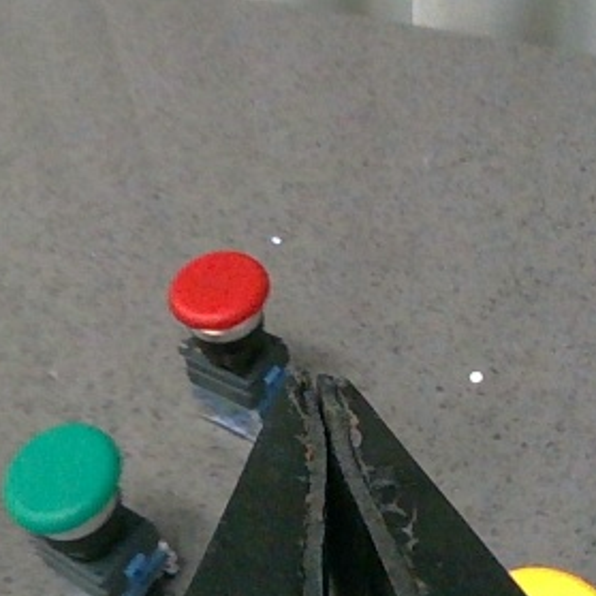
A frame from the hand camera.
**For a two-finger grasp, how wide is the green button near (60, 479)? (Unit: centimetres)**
Approx. 3.8 centimetres.

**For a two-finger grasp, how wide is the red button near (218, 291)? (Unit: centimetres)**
Approx. 3.7 centimetres.

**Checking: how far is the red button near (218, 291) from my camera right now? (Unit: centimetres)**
Approx. 31.6 centimetres.

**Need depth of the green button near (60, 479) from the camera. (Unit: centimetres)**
Approx. 26.3 centimetres.

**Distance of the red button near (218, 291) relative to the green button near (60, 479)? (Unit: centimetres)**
Approx. 9.0 centimetres.

